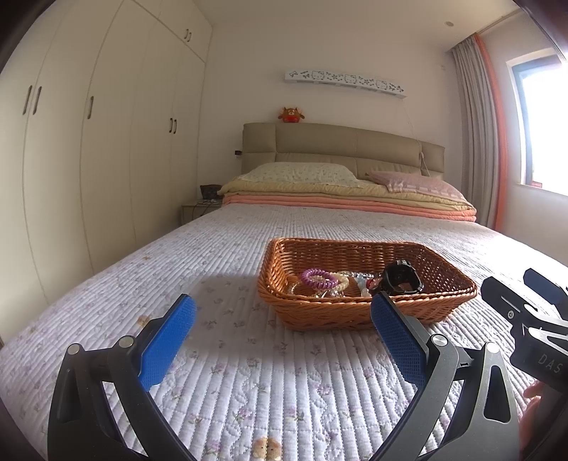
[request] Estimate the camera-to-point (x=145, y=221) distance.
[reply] 128 cm
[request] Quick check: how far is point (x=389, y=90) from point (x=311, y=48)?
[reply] 86 cm
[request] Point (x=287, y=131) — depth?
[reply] 166 cm
